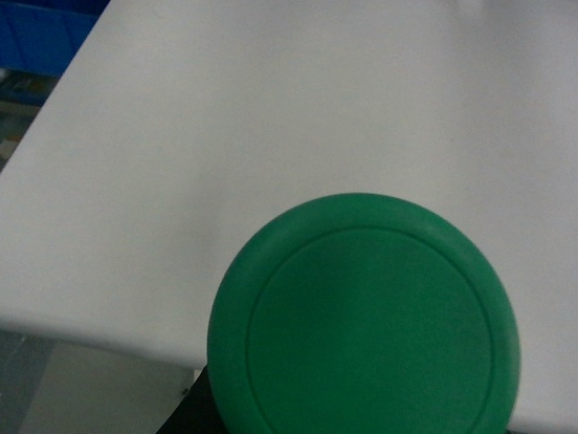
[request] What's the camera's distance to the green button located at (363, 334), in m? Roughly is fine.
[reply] approx. 0.06 m
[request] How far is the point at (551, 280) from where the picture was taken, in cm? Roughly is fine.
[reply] approx. 27 cm
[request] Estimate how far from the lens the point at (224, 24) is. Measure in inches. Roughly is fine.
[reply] approx. 15 in
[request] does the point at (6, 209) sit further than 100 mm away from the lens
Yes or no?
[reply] yes
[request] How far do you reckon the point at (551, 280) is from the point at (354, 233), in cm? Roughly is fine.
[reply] approx. 27 cm
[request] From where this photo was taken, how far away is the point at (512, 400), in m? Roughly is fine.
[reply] approx. 0.06 m
